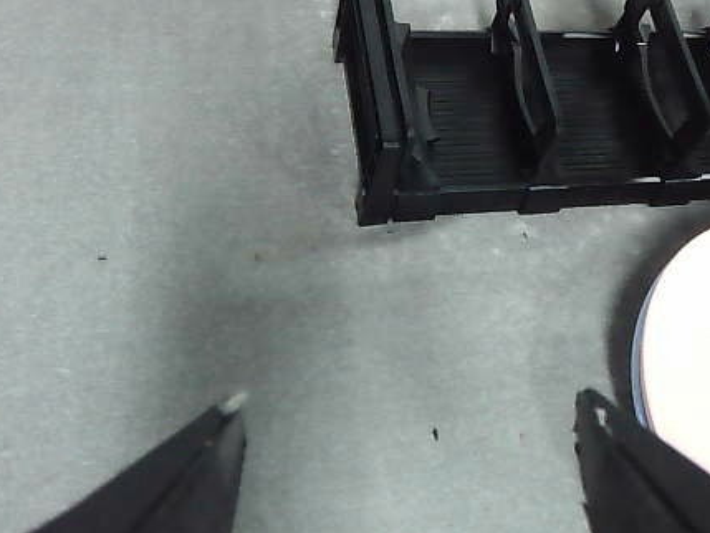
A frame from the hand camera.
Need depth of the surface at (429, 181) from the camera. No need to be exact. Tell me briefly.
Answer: That's 38 centimeters.
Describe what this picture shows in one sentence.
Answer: A gripper's two dark fingers reach over a grey surface with a black slotted rack at the top right and a pale round plate-like object cut off by the right edge.
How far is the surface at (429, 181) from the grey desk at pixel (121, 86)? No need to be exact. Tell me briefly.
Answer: Best guess: 17 centimeters.
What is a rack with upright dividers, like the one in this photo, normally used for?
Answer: Holding dishes upright
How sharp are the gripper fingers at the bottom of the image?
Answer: They look blurry and out of focus.
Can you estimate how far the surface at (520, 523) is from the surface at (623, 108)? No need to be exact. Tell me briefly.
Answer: Just about 24 centimeters.
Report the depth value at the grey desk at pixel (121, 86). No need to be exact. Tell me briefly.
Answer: Estimated at 41 centimeters.
